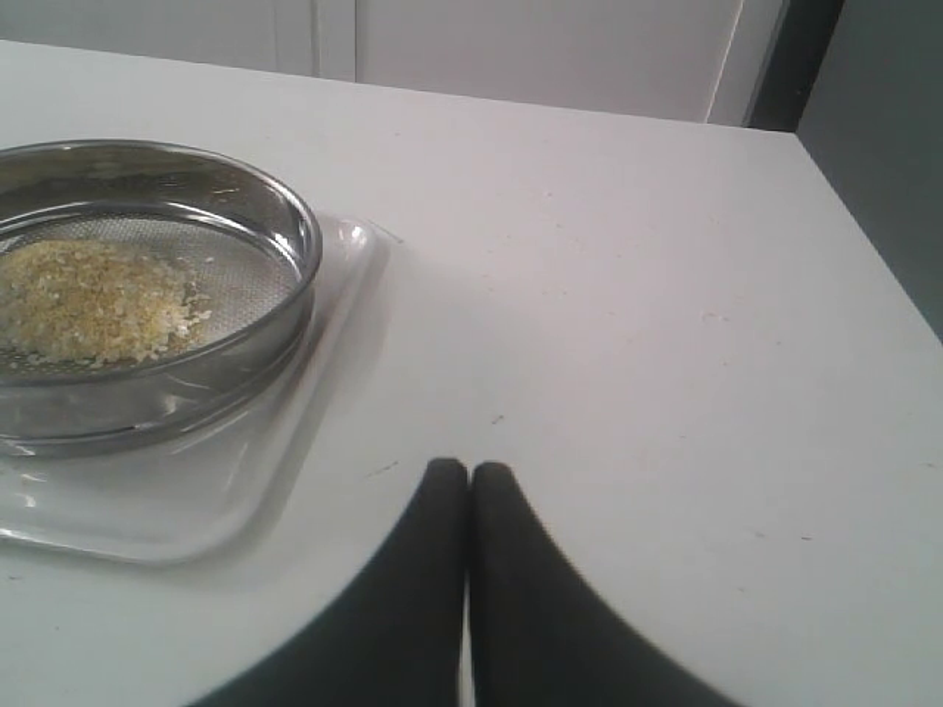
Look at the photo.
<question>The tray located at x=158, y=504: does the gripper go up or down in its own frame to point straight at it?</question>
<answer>down</answer>
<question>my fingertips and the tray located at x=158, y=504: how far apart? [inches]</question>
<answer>8.5 inches</answer>
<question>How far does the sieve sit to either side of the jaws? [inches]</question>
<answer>left 6.1 inches</answer>
